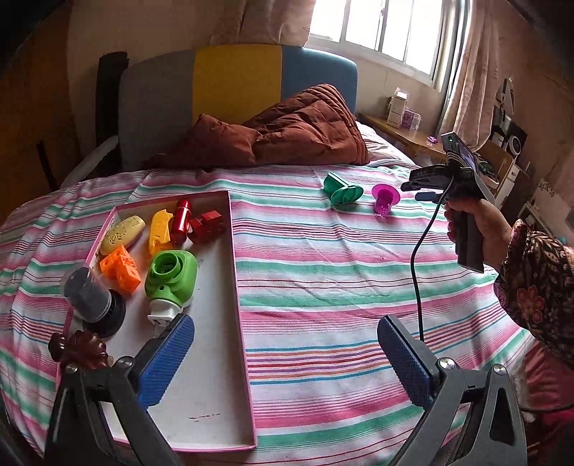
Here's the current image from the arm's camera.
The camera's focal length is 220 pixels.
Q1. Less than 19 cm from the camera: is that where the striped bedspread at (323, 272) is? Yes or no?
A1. No

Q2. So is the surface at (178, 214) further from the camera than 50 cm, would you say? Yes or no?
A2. No

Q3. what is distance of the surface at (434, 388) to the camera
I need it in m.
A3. Approx. 0.054 m

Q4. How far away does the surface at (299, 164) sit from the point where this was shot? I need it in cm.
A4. Approx. 44.9 cm

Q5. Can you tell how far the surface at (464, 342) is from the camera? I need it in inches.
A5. Approx. 7.6 in

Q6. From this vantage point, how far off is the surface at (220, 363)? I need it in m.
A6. Approx. 0.165 m

